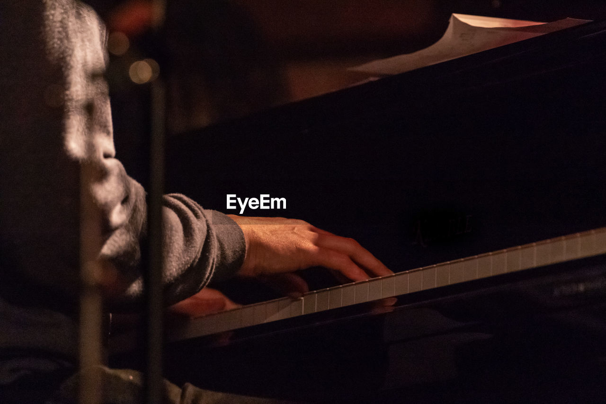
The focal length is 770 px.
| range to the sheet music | 891 millimeters. |
